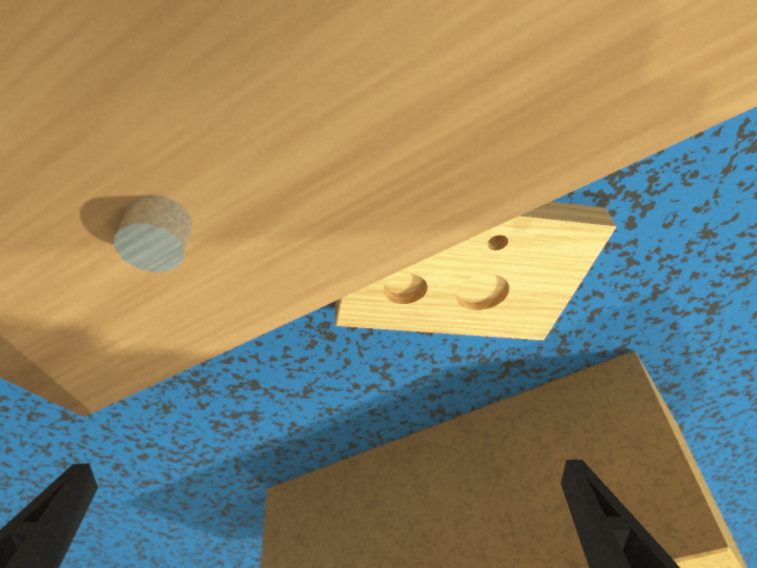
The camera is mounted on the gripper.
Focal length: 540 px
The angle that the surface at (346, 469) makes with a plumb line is 0°.
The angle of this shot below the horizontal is 44°.
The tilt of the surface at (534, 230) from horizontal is 0°.
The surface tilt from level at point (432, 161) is 0°.
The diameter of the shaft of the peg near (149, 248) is 1 cm.
